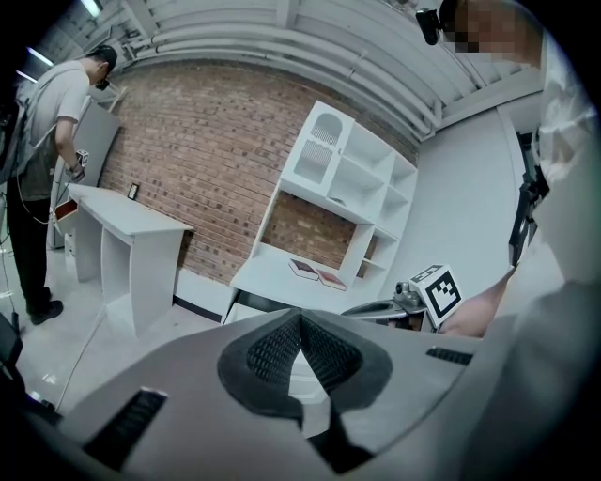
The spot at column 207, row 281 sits 108.0 cm from the camera.
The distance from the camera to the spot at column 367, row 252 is 129.6 cm.
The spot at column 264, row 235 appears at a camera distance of 113.5 cm.
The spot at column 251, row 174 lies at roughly 106.7 cm from the camera.
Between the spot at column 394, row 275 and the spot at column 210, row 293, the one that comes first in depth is the spot at column 210, row 293.
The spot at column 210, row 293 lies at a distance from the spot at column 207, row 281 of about 11.8 cm.
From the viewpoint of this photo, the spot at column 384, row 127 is 125.6 cm away.
